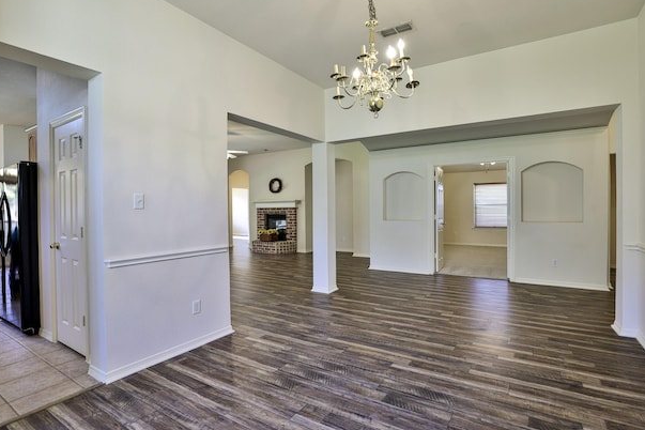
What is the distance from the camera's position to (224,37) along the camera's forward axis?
3.35 m

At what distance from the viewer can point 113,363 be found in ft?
8.19

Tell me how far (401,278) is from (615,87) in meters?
3.94

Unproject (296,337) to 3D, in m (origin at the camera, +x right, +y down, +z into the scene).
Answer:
(-0.25, 1.21, 3.29)

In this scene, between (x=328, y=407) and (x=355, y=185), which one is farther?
(x=355, y=185)

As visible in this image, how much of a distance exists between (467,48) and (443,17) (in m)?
0.80

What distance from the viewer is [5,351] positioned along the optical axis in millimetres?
3052

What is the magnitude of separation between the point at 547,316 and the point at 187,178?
4189mm

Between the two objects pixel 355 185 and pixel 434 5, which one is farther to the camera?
pixel 355 185

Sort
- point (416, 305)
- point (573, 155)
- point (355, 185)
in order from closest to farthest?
point (416, 305) → point (573, 155) → point (355, 185)

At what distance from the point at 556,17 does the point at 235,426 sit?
4.26 metres

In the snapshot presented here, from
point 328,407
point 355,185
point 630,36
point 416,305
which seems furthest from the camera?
point 355,185

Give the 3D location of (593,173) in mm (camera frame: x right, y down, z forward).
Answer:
(4218, -641, 5145)

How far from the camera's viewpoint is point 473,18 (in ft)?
10.2

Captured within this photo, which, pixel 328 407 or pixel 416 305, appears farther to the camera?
pixel 416 305

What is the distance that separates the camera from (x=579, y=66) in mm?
3379

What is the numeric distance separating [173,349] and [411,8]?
363 cm

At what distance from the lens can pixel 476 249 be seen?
991cm

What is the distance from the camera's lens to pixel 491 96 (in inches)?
150

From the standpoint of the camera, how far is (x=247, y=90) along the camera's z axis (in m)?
3.62

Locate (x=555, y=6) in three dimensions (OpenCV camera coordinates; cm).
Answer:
(207, -184, 292)

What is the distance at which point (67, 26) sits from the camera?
2228 millimetres

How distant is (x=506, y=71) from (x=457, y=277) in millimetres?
3610
